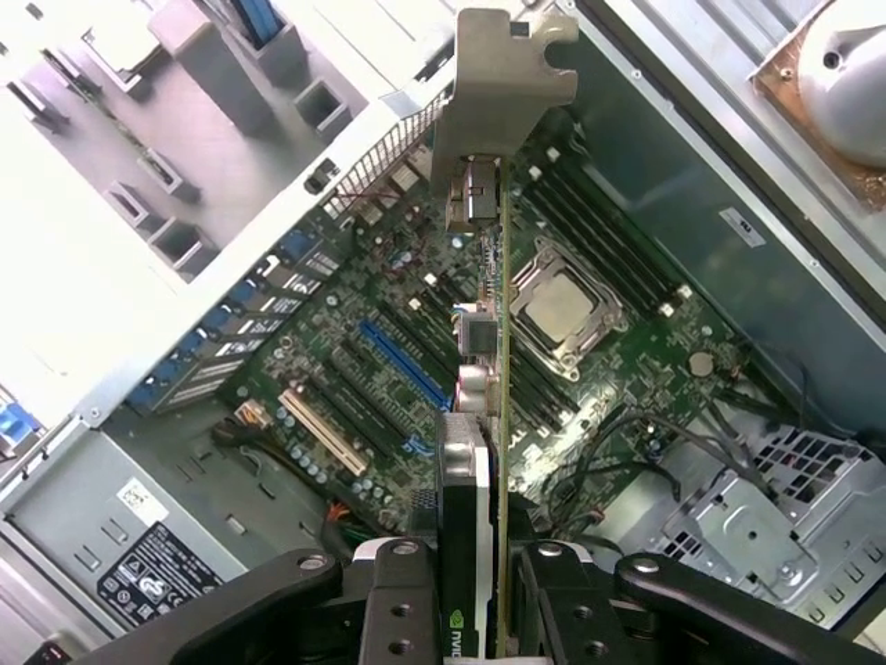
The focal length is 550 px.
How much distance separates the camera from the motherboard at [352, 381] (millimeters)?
428 millimeters

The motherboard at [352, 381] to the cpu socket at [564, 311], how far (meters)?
0.175 meters

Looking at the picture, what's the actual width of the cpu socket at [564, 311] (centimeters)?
8.3 centimeters

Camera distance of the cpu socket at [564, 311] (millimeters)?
427 millimeters

